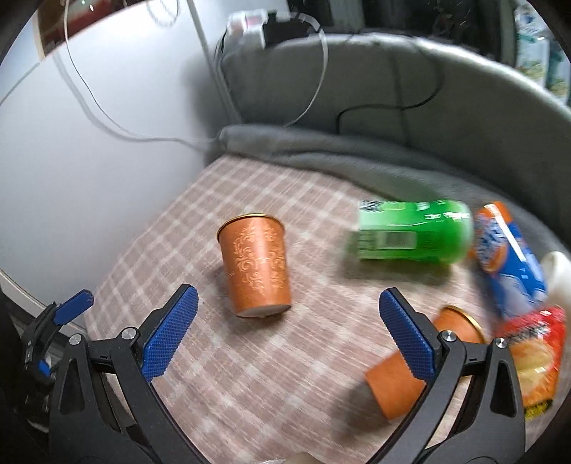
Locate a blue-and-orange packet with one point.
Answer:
(506,257)

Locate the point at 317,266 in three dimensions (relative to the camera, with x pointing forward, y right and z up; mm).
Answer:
(230, 32, -43)

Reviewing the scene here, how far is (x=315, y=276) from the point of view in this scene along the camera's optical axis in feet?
0.73

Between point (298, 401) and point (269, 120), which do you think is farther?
point (269, 120)

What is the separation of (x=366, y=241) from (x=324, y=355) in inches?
4.30

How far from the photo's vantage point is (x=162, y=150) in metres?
0.37

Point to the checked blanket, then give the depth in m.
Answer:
(221, 374), 0.169 m

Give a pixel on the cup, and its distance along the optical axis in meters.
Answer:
[255,266], 0.177 meters

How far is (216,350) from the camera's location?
185 millimetres

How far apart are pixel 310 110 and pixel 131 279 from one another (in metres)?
0.38

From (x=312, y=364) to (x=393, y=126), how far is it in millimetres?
288

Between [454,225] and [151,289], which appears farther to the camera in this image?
[151,289]

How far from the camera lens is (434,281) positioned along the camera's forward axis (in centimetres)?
18.7

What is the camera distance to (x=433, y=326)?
69mm

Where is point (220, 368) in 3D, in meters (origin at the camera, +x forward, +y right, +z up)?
(0.173, -0.065, -0.138)

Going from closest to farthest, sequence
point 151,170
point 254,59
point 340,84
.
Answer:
point 340,84, point 254,59, point 151,170

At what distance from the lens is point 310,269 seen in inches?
9.01

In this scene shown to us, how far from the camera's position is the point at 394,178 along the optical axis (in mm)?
244

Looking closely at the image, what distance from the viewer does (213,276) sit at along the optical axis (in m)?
0.24

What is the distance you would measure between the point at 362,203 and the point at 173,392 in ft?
0.90

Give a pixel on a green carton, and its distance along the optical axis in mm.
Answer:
(410, 234), 172 mm
